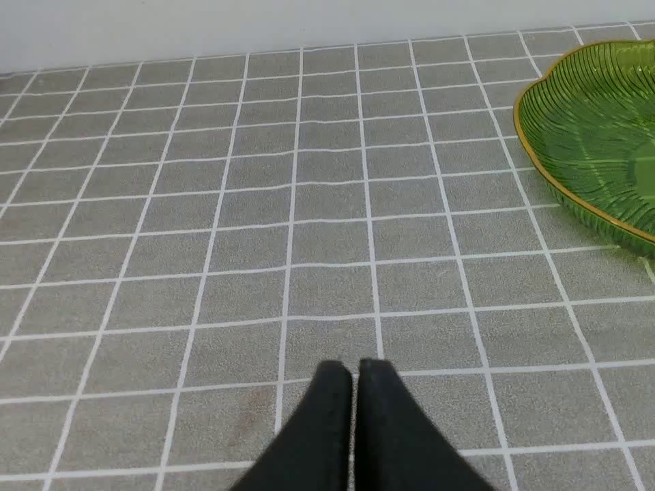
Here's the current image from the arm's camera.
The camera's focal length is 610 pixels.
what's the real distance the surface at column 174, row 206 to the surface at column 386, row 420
34.8 cm.

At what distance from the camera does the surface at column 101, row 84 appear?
56.4 cm.

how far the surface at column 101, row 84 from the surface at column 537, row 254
41.7 cm.

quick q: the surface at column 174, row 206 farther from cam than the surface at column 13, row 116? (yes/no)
No.

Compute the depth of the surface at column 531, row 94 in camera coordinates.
41.9 cm.

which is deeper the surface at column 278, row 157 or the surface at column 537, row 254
The surface at column 278, row 157.

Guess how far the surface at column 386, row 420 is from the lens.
9.0 cm.

